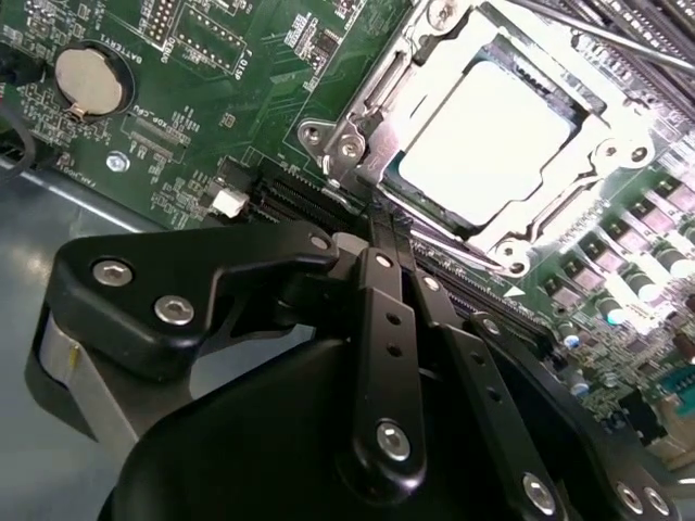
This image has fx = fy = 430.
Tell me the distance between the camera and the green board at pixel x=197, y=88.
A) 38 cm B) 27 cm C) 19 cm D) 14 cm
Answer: D
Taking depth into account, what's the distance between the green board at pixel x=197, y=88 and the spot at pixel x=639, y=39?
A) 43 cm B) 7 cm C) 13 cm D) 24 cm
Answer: C
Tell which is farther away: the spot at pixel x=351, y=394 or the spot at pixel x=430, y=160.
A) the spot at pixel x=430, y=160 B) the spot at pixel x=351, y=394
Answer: A
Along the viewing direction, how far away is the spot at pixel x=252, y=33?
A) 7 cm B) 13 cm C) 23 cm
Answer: B
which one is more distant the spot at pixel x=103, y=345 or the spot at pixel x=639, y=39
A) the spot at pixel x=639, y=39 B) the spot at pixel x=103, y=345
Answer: A
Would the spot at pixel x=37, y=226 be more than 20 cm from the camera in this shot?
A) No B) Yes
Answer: A
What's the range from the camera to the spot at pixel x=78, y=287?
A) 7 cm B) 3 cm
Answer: A
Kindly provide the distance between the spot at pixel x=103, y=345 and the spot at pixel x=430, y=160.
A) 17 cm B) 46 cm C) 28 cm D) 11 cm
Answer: D
